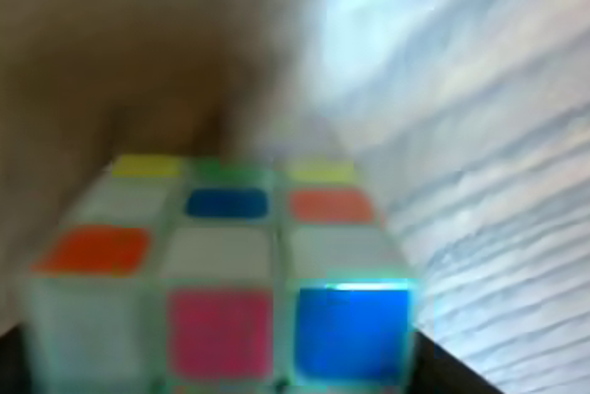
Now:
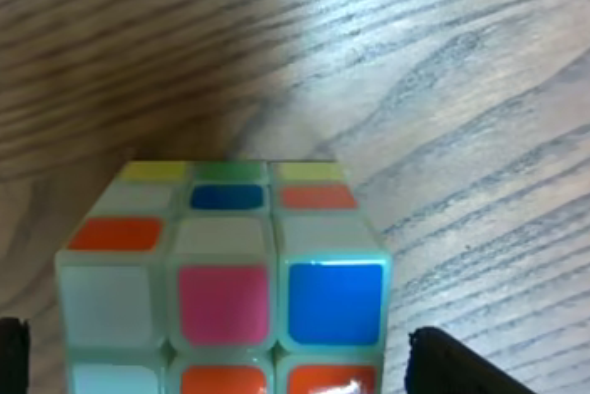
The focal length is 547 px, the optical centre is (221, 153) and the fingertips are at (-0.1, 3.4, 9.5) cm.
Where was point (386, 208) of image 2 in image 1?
[393, 181]
